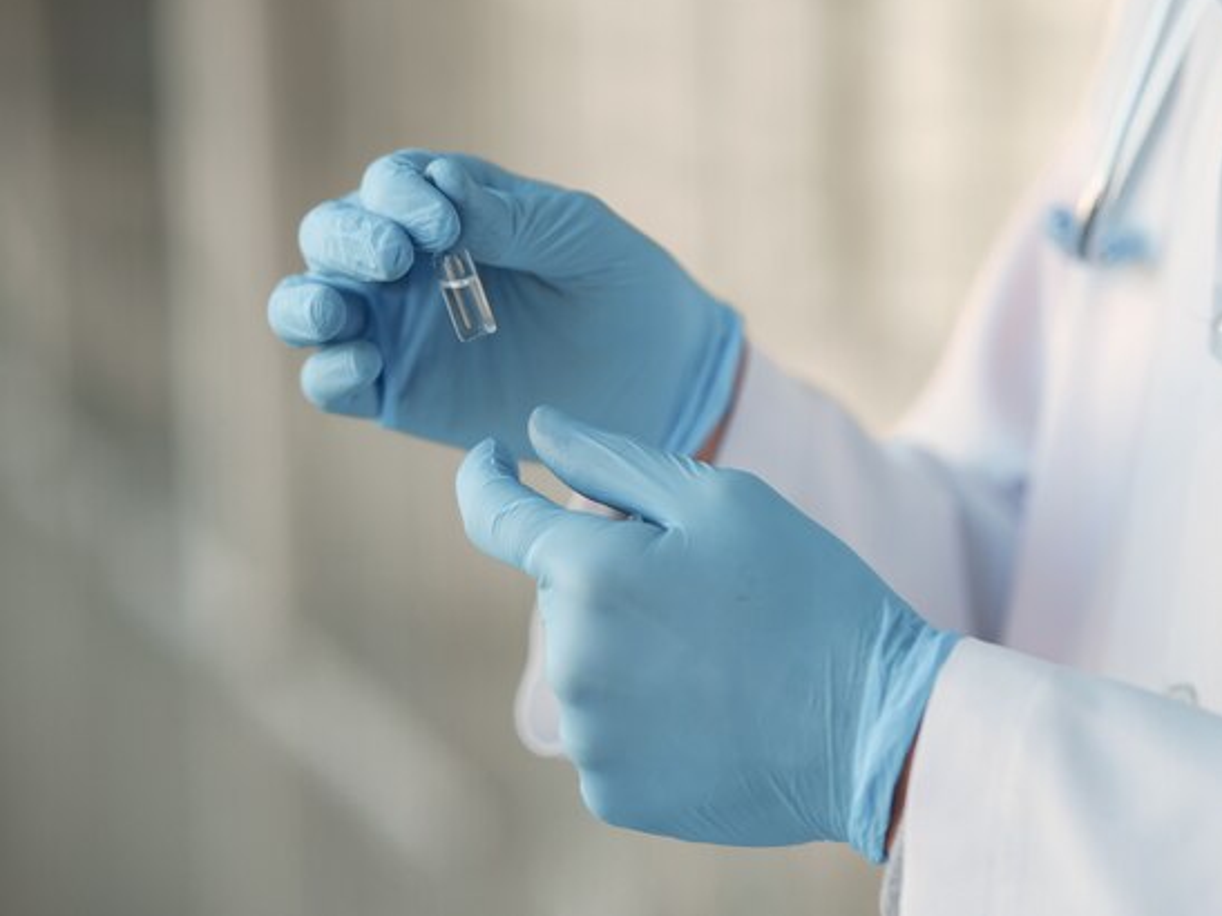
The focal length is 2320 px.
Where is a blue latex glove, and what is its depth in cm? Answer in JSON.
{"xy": [707, 646], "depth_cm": 61.1}
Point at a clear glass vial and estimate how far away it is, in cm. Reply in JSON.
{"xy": [463, 296], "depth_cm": 70.2}
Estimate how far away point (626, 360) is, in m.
0.77
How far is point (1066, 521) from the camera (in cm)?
80.0
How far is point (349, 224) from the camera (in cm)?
70.1
